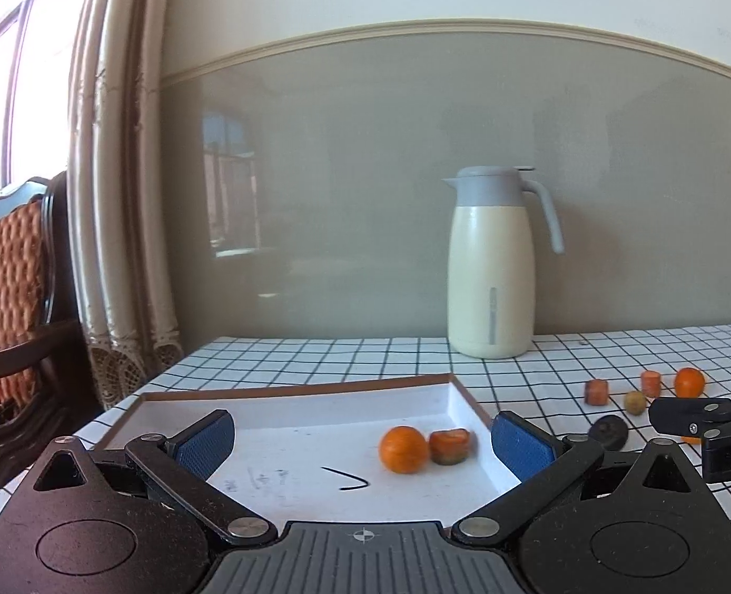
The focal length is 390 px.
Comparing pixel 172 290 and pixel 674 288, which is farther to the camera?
pixel 172 290

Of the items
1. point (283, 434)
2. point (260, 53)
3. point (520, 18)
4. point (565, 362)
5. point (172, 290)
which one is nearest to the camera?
point (283, 434)

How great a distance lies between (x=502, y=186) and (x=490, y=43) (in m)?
0.311

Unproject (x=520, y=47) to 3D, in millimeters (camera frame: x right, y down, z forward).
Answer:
(277, -453, 567)

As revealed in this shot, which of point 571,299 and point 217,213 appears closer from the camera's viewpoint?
point 571,299

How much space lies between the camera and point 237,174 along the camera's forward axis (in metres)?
0.692

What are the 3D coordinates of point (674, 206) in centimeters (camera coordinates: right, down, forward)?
(58.5, -18.2, 56.5)

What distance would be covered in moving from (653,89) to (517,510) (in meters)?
0.834

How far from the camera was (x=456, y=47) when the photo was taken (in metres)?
0.588

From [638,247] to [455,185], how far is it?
376 millimetres

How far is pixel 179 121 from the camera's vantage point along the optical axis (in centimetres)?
69.1

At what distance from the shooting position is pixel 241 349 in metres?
0.649

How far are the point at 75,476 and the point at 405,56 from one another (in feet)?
2.387

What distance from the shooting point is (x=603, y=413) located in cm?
36.1

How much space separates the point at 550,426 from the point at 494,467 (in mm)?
115

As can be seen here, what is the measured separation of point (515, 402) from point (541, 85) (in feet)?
1.775

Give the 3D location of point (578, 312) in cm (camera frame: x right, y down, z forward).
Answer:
(38.1, 2.4, 63.5)

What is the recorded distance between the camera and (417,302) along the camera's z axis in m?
0.680

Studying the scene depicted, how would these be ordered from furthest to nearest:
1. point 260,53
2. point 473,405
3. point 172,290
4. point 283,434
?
point 172,290, point 260,53, point 283,434, point 473,405

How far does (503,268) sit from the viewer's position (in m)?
0.516

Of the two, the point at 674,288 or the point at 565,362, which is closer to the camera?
the point at 565,362

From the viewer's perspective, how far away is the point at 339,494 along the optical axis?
278 millimetres

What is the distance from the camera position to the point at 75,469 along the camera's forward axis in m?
0.071
